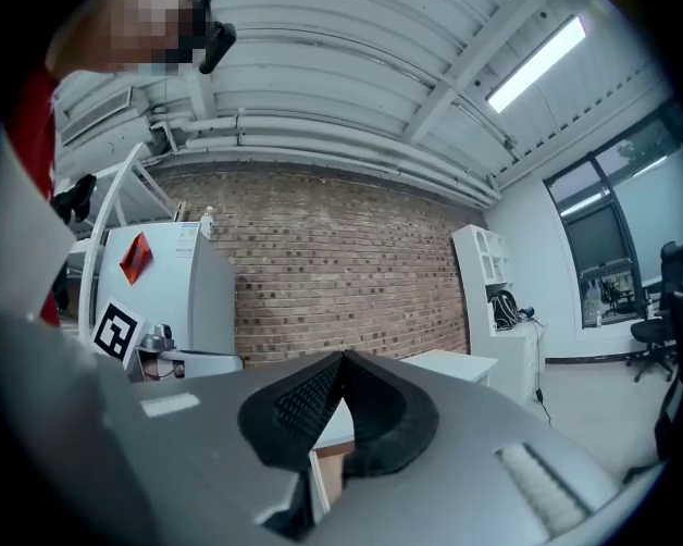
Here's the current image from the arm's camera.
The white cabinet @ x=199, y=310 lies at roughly 0.47 m from the camera.
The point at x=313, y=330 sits 1.07 m from the camera.
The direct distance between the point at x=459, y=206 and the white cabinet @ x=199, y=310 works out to 2.86 m.
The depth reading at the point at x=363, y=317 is 1.19 m.
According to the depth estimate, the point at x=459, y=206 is 1.95 m from the camera.
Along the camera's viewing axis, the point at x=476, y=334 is 1.30 m out.
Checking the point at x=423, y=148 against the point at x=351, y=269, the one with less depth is the point at x=351, y=269.
